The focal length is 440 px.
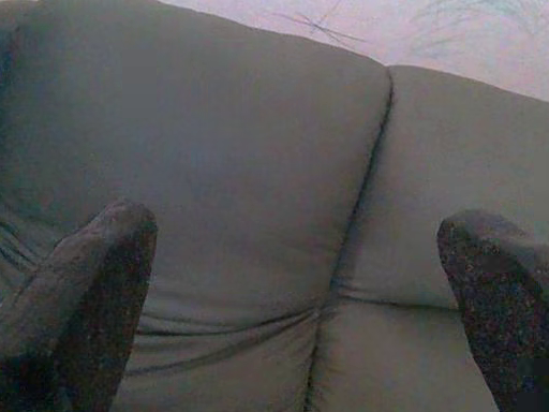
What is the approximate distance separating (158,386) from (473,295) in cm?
52.6

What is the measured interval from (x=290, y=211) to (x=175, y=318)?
0.660 ft

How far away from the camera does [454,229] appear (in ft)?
0.318

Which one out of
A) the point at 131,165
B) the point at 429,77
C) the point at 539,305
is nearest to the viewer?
the point at 539,305

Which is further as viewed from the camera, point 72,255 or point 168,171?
point 168,171

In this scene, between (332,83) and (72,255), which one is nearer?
(72,255)

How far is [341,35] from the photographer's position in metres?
0.811

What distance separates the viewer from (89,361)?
67 mm

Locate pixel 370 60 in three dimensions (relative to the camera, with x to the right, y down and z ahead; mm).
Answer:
(149, -225, 669)

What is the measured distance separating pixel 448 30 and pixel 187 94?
0.547 m

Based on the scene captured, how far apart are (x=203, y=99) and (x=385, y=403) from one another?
469mm

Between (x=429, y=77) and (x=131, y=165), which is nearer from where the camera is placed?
(x=131, y=165)

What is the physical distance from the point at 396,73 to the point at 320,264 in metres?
0.319

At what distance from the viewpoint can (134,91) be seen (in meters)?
0.530

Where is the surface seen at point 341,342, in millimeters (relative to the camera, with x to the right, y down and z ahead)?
(95, 196, 621)

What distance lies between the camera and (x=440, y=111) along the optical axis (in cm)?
62.7

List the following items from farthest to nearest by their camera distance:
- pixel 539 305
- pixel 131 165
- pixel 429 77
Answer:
pixel 429 77 → pixel 131 165 → pixel 539 305

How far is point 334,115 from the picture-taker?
56.8 cm

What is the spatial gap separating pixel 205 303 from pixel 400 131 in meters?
0.354

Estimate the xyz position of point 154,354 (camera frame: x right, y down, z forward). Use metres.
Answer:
(-0.152, 0.188, 0.542)

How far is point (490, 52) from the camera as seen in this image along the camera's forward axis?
2.662 feet

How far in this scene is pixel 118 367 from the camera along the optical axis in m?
0.080

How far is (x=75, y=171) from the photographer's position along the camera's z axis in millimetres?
529
